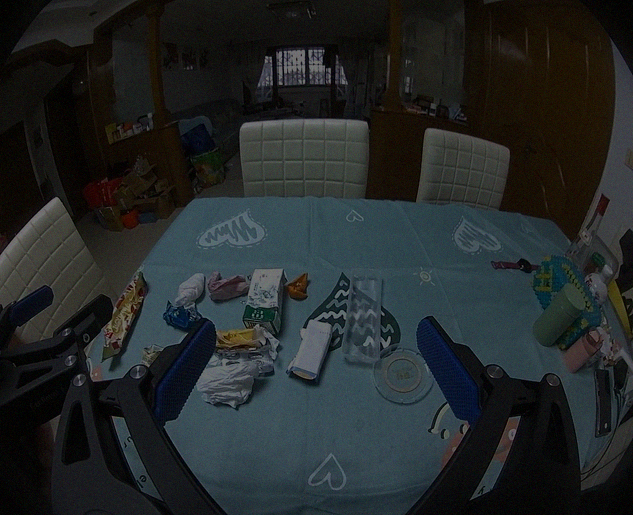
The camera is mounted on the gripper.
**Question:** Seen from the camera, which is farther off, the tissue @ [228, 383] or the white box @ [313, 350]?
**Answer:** The white box.

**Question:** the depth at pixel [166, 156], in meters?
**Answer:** Approximately 1.85 m.

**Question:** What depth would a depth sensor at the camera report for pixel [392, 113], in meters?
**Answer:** Approximately 1.64 m.

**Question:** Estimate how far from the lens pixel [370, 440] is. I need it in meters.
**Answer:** Approximately 0.23 m.

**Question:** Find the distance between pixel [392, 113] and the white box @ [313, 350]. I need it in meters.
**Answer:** Approximately 1.92 m.

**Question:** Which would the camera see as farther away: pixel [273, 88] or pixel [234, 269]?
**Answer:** Pixel [273, 88].

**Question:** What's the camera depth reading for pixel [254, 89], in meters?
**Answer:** Approximately 4.69 m.

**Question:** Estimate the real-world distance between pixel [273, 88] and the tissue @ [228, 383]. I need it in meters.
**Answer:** Approximately 6.08 m.

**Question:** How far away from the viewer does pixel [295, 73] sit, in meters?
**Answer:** Approximately 4.51 m.

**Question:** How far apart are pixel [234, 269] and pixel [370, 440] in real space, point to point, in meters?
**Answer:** Approximately 0.37 m.

